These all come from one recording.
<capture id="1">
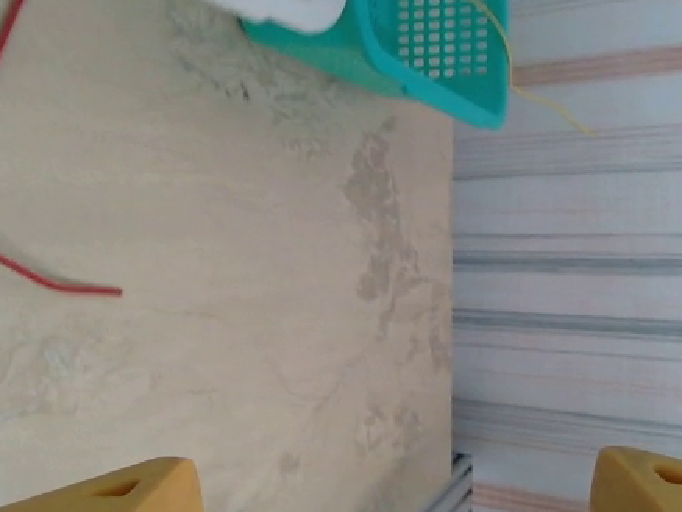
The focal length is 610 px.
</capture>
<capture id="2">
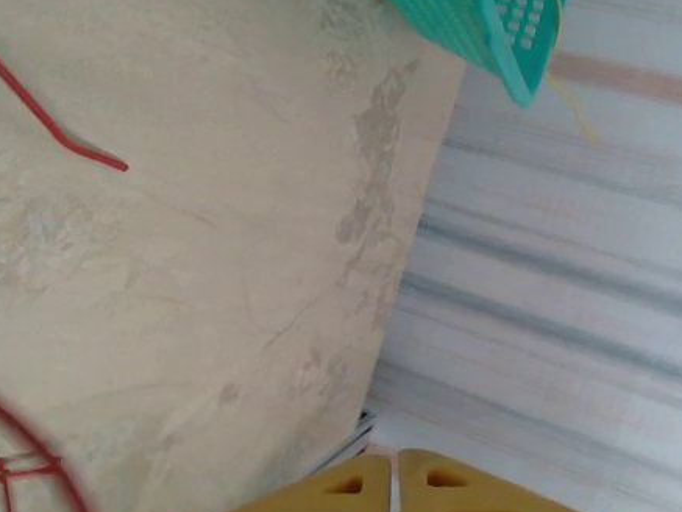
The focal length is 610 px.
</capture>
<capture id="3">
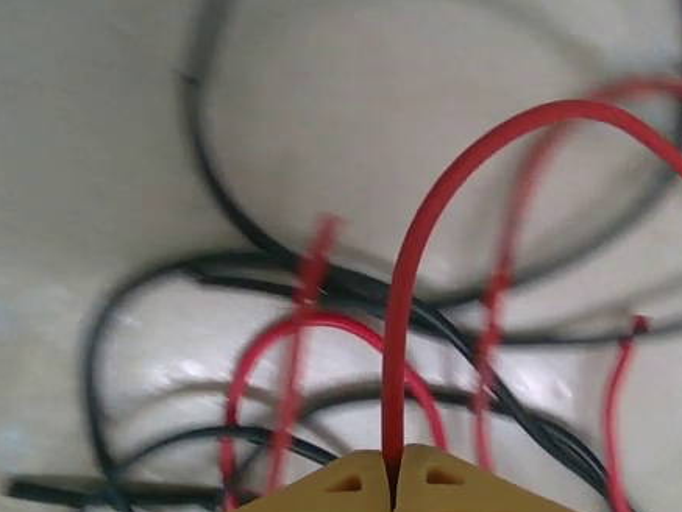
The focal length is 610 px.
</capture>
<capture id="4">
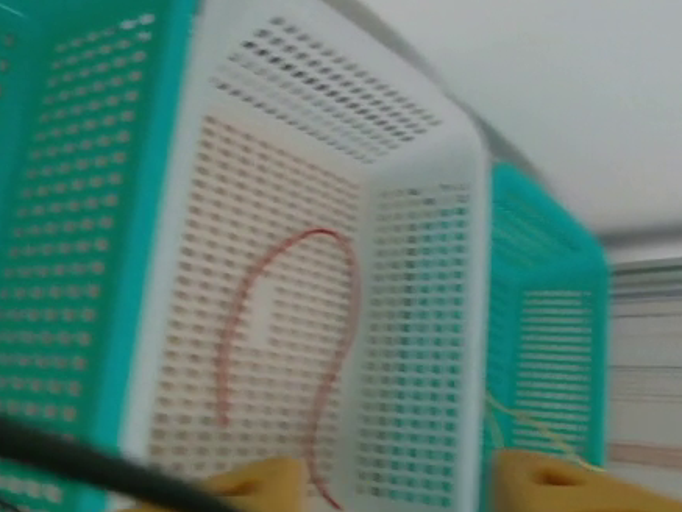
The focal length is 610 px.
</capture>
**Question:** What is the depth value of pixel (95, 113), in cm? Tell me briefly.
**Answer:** Approximately 31.0 centimeters.

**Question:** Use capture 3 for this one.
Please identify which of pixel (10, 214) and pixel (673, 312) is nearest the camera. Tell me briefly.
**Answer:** Pixel (10, 214), by the look of it.

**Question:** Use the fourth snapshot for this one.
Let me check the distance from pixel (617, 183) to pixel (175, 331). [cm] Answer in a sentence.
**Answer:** My estimate is 58.1 centimeters.

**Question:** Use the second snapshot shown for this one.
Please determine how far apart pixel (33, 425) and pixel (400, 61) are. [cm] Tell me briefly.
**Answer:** Straight line: 36.7 centimeters.

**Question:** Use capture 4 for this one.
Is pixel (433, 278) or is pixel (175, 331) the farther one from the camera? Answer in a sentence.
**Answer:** I think pixel (433, 278).

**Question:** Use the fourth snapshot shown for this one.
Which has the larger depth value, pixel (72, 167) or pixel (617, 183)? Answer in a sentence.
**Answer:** Pixel (617, 183) is more distant.

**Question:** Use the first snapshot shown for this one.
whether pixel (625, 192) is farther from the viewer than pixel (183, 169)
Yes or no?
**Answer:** Yes

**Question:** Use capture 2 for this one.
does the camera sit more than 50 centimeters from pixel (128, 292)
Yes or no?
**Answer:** No

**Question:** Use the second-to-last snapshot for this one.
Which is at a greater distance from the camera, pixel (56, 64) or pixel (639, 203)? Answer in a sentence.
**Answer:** Pixel (639, 203) is the more distant one.

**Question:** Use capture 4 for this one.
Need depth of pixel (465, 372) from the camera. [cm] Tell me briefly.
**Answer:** Maybe 44.6 centimeters.

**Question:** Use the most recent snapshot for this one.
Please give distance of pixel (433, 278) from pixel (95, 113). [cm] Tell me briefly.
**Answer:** Around 27.5 centimeters.

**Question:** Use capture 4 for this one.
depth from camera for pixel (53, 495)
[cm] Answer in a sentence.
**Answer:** The camera is 25.7 centimeters from pixel (53, 495).

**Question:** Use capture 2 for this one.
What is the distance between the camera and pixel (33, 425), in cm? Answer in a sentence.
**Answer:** I'd say 25.8 centimeters.

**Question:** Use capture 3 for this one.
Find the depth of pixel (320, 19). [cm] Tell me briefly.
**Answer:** Approximately 11.1 centimeters.

